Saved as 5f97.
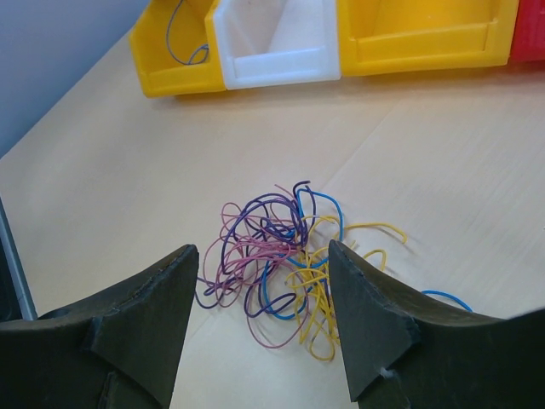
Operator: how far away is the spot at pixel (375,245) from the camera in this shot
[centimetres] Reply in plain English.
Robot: Depth: 23.5cm.
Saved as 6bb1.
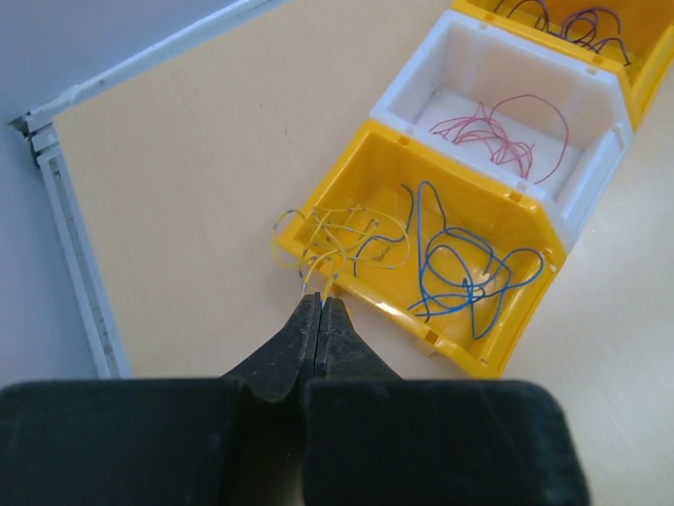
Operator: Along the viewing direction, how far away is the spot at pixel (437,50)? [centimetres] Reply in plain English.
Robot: I'd say 33.5cm.
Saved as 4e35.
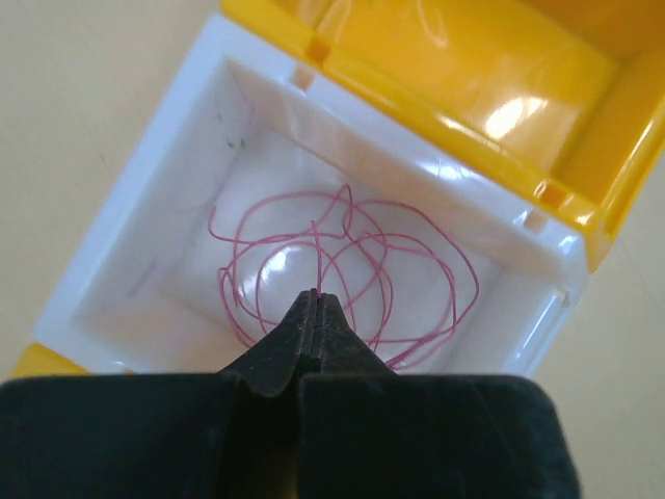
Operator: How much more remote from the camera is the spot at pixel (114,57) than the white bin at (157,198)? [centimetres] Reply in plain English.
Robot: Approximately 6.2cm.
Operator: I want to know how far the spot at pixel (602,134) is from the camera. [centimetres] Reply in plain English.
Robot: Looks like 18.8cm.
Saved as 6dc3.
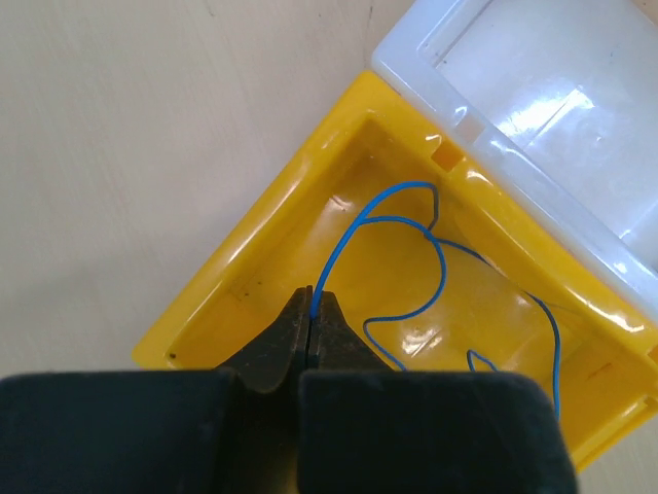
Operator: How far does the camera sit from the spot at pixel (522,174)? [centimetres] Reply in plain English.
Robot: It's roughly 11.4cm from the lens.
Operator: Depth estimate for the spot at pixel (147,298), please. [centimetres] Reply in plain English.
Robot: It's roughly 21.1cm from the lens.
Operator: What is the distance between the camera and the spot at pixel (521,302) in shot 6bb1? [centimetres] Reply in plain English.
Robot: I'd say 29.1cm.
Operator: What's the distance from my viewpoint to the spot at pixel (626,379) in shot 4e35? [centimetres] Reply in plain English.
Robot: 21.6cm or so.
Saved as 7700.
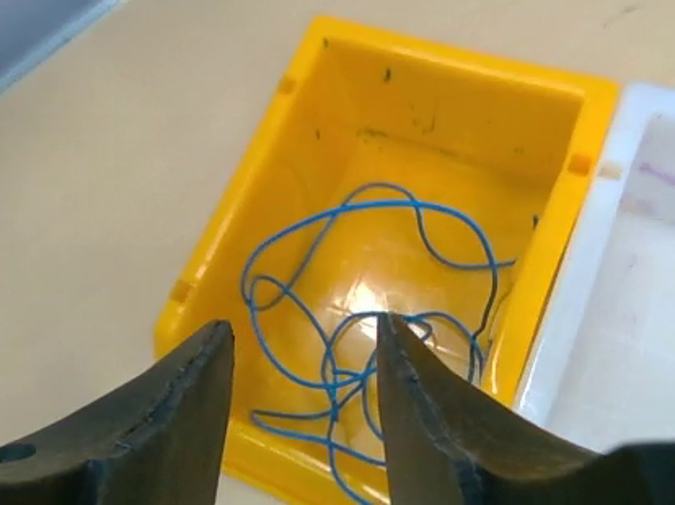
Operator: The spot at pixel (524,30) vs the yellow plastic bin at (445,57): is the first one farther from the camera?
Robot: yes
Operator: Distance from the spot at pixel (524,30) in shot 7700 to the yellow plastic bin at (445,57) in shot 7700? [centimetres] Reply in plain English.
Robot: Somewhere around 10.8cm.
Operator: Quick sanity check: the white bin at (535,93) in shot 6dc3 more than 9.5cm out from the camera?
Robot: yes
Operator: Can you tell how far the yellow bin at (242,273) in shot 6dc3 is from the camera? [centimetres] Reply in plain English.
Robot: Depth: 13.7cm.
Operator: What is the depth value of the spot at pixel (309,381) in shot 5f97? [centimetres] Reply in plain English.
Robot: About 21.3cm from the camera.
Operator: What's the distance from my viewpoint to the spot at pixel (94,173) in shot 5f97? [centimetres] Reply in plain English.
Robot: I'd say 41.7cm.
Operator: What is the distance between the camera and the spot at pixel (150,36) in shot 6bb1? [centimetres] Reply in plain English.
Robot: I'd say 46.1cm.
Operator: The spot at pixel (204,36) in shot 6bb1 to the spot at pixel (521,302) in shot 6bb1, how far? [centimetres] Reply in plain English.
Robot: About 43.6cm.
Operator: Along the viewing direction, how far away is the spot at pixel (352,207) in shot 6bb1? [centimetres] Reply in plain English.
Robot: 35.1cm from the camera.
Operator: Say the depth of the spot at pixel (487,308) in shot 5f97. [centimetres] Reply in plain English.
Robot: Around 19.2cm.
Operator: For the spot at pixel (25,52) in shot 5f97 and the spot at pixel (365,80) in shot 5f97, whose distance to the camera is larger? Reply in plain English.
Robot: My answer is the spot at pixel (25,52) in shot 5f97.
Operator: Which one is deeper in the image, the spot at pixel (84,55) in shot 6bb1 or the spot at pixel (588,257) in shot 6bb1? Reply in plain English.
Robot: The spot at pixel (84,55) in shot 6bb1 lies farther out.
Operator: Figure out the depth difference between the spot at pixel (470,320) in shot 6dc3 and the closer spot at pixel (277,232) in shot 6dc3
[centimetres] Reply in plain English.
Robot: Depth difference is 5.5cm.
